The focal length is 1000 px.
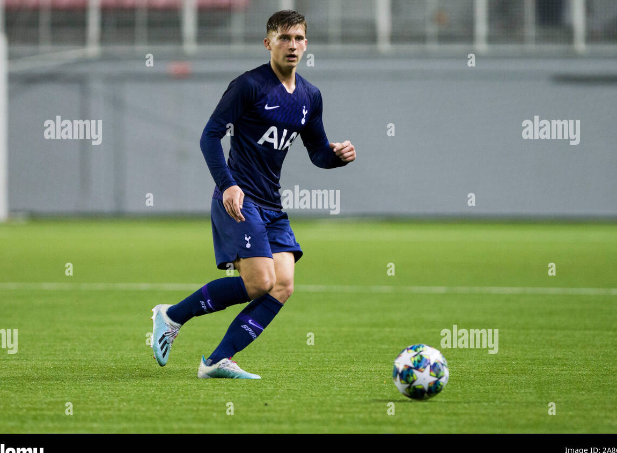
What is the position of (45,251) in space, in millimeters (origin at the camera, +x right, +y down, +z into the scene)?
(-4443, 426, 16903)

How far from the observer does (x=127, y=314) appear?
30.8ft

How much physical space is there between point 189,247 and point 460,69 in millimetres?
13732

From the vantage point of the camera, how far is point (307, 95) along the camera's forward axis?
20.3 feet

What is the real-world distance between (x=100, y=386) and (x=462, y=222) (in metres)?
22.3

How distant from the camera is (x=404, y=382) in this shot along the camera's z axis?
5254mm

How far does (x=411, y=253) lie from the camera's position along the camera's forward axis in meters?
17.1

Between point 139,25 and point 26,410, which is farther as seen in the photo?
point 139,25

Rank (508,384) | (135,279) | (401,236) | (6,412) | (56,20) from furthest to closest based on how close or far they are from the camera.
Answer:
(56,20)
(401,236)
(135,279)
(508,384)
(6,412)

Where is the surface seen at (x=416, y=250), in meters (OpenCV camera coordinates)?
(1.91, 0.43, 17.70)

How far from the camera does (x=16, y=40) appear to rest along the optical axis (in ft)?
92.7

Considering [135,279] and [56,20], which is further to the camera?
[56,20]

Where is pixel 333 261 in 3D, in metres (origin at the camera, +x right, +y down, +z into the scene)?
(0.40, 0.55, 15.61)

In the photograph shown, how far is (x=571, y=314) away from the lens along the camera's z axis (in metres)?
9.53

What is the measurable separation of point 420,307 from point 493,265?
5.19 m

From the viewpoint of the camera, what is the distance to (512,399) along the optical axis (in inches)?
211

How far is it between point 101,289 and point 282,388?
6.45 meters

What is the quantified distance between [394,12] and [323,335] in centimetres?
2096

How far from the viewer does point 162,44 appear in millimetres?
28489

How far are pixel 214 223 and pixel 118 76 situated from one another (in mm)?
24726

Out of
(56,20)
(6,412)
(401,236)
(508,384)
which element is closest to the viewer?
(6,412)

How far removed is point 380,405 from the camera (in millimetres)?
5157

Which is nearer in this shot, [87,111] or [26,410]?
[26,410]
